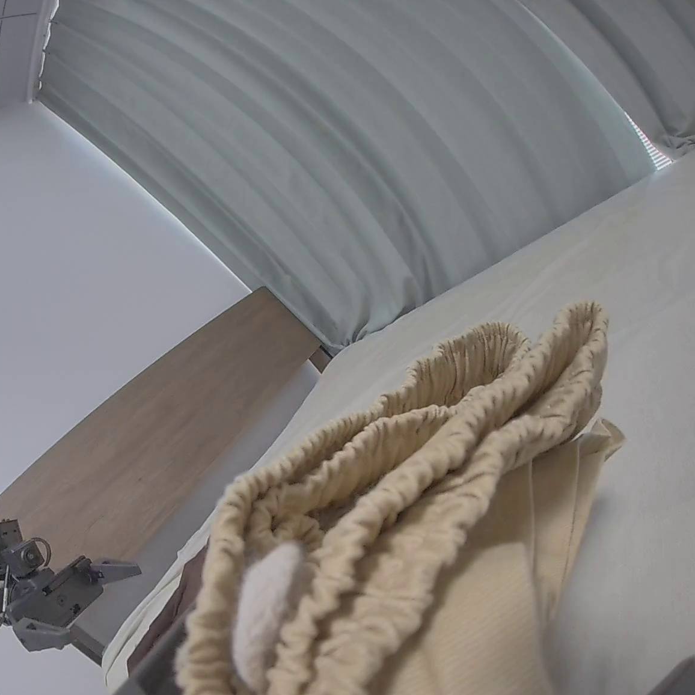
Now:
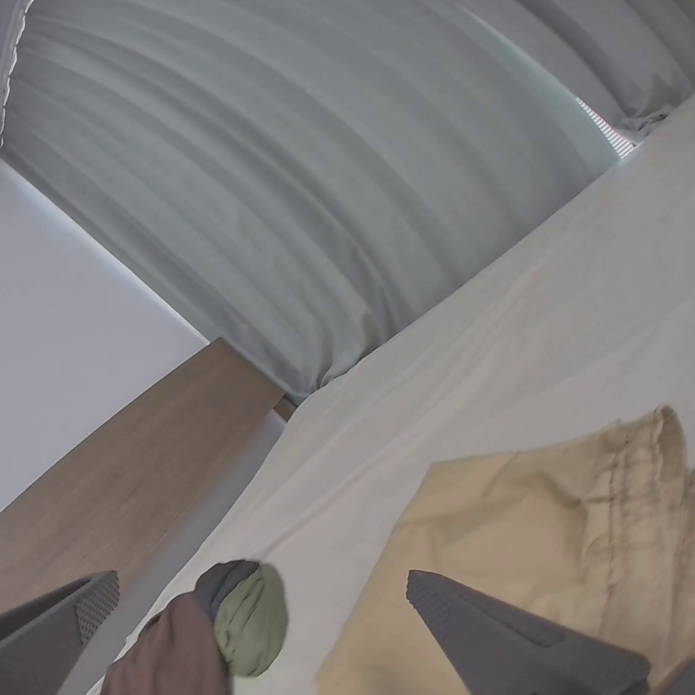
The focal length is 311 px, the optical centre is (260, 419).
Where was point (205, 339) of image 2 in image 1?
[248, 288]
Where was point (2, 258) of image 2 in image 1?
[50, 200]
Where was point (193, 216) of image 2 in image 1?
[246, 168]
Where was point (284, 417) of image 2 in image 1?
[319, 368]
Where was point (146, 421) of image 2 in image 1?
[197, 360]
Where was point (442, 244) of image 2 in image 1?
[483, 222]
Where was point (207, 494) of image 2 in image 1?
[249, 430]
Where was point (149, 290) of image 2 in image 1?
[195, 237]
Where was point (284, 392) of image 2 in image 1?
[321, 342]
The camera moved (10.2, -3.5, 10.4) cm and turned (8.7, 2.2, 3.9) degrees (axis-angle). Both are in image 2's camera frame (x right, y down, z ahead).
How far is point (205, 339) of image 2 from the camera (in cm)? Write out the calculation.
Same point in image 1: (248, 288)
Lens distortion: small
With the camera's turn undone = (248, 288) rotated by (-8.7, -2.2, -3.9) degrees = (230, 342)
Shift in x = 230 − 205 = 25 px
Pixels from centre = 230 − 260 = -30 px
Depth = (focal length × move right − pixels from centre × move ahead) ÷ shift = (311 × 10.2 − (-30) × 10.4) ÷ 25 = (3172.2 − (-312)) ÷ 25 = 3484.2 ÷ 25 = 139.4 cm
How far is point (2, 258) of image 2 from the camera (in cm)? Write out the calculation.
Same point in image 1: (50, 200)
Lens distortion: too large to triangulate
Depth by eye ≈ 104.3 cm
